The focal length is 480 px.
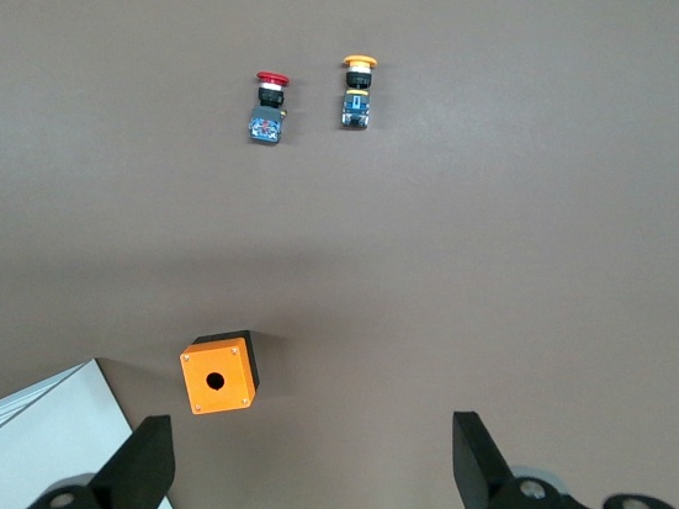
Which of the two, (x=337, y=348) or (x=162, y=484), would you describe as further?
(x=337, y=348)

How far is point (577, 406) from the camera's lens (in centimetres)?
62.9

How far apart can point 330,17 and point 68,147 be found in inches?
14.11

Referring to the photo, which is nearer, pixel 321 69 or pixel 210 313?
pixel 321 69

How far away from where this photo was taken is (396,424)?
63.9cm

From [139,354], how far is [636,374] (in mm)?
654

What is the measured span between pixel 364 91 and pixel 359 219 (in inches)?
6.02

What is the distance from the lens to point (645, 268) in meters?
0.597

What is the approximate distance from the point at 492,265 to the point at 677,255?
0.235 m

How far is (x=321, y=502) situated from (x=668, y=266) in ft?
1.820

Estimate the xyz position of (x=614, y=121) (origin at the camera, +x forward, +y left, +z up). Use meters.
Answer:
(0.569, -0.334, 0.162)

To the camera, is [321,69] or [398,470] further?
[398,470]

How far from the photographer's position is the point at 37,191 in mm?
598

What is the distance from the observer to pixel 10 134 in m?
0.587

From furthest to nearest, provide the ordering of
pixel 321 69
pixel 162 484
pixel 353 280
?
pixel 353 280 > pixel 321 69 > pixel 162 484

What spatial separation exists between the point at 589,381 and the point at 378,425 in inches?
11.19

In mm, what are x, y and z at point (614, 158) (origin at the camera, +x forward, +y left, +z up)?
(576, -337, 118)

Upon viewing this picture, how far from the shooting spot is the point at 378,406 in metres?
0.636

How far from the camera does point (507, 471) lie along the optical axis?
0.377 ft

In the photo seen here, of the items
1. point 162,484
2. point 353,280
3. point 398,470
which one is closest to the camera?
point 162,484

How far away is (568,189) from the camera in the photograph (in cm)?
58.3

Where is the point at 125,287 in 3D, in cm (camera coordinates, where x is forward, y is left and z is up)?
(61.6, 27.6, -4.3)

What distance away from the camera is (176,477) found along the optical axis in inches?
25.93
